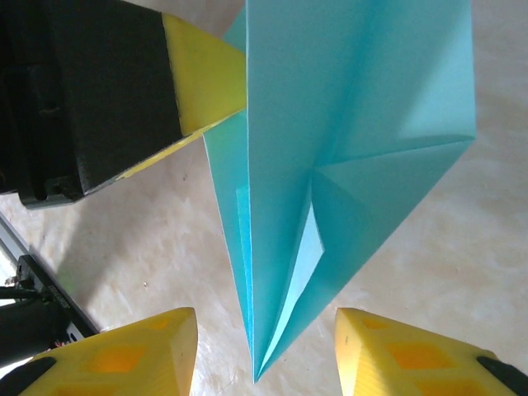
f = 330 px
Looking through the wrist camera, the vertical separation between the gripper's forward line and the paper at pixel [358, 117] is 5.3 centimetres up.
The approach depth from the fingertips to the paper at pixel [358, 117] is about 2.7 centimetres.
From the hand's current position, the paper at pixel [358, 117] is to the right.
